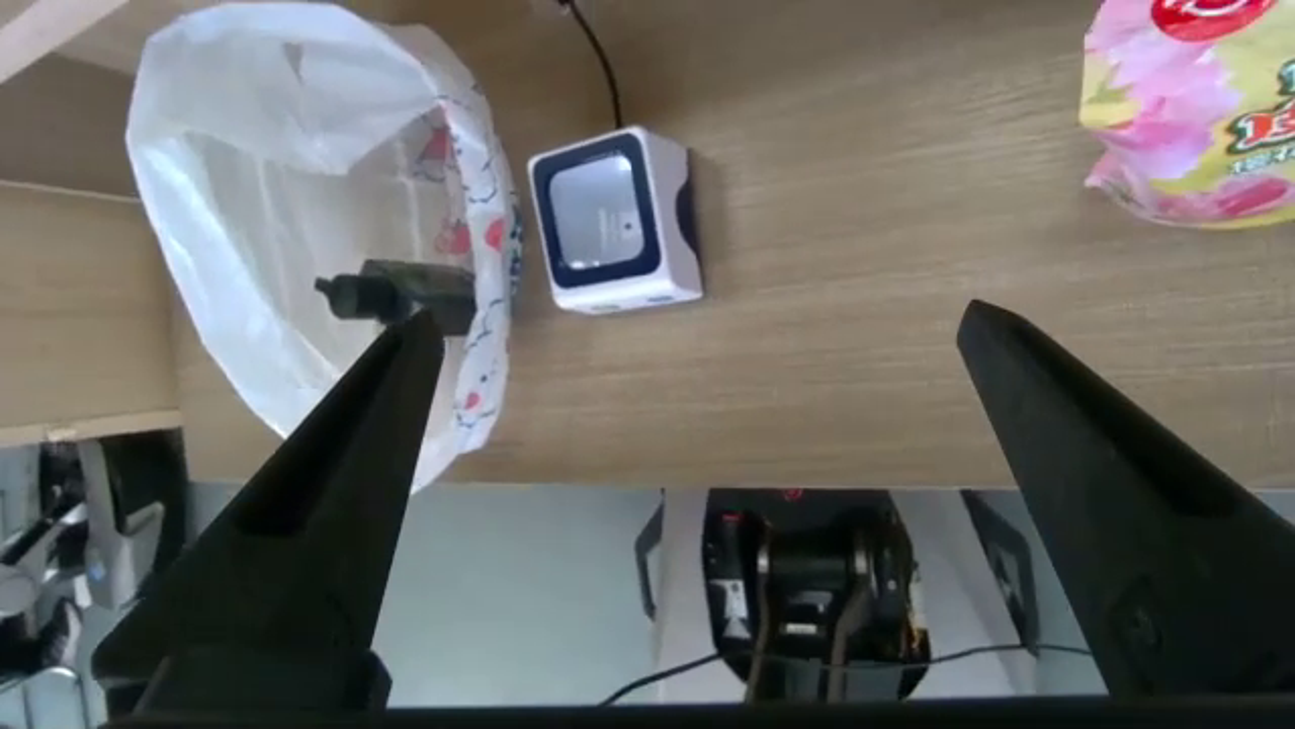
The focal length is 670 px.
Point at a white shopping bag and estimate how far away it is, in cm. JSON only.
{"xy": [284, 183], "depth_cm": 53.5}
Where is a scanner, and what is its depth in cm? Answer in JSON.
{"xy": [606, 219], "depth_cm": 43.6}
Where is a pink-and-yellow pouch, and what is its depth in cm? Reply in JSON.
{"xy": [1196, 112], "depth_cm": 22.5}
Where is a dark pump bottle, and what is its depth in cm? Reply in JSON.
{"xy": [405, 294], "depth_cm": 47.6}
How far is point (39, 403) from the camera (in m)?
0.689
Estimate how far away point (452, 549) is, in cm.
155.6
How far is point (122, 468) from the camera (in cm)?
185.9
